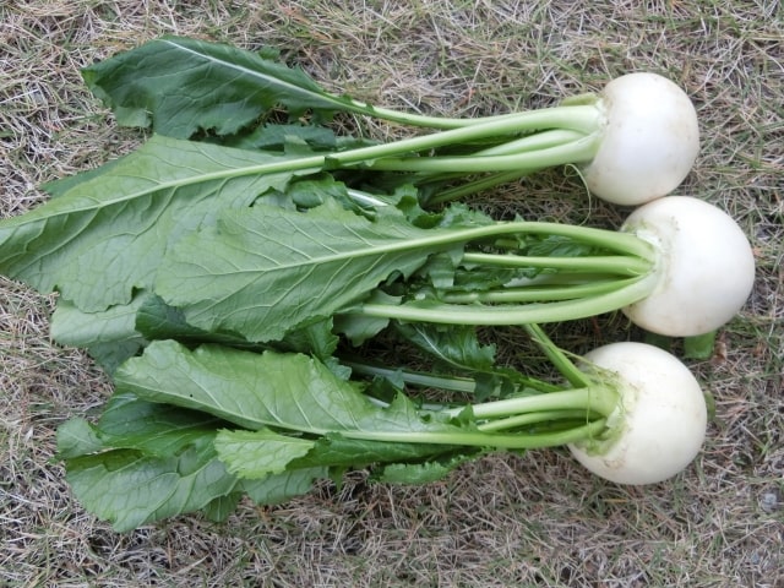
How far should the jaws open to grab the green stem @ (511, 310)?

0.4 inches

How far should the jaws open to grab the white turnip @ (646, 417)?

3.1 inches

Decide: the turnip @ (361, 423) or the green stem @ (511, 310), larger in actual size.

the turnip

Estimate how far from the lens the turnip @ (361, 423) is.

21.7 inches

